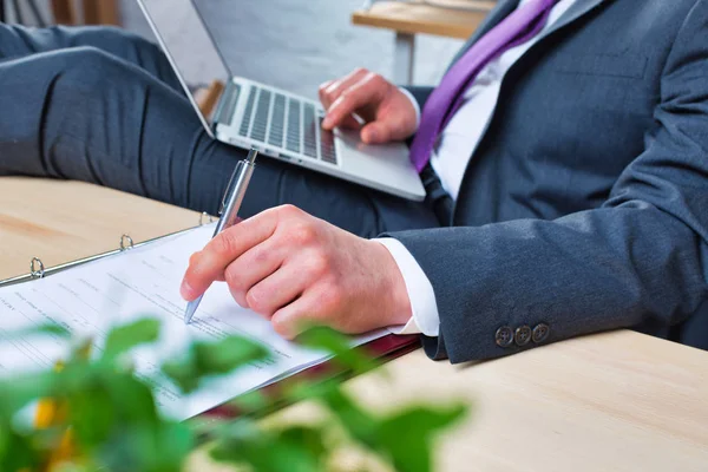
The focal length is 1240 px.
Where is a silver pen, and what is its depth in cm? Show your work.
Position in the image: (229, 209)
Edge pixels: (185, 323), (253, 149)
Apparent size = √((253 − 185)² + (323 − 149)²) = 187 px
Real size ≈ 14.0 cm
Distance = focal length × real size / apparent size = 1240 × 14.0 / 187 = 92.8 cm
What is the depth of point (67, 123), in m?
1.245
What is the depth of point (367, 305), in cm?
90.4
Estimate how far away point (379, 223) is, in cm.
129.6
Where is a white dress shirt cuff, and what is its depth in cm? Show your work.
Position in the image: (415, 292)
Edge pixels: (392, 237), (428, 335)
Apparent size = √((428 − 392)² + (335 − 237)²) = 104 px
Real size ≈ 7.8 cm
Distance = focal length × real size / apparent size = 1240 × 7.8 / 104 = 93.0 cm
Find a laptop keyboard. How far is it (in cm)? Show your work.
Position in the image: (287, 125)
Edge pixels: (246, 104), (335, 150)
Apparent size = √((335 − 246)² + (150 − 104)²) = 100 px
Real size ≈ 11.1 cm
Distance = focal length × real size / apparent size = 1240 × 11.1 / 100 = 137.6 cm
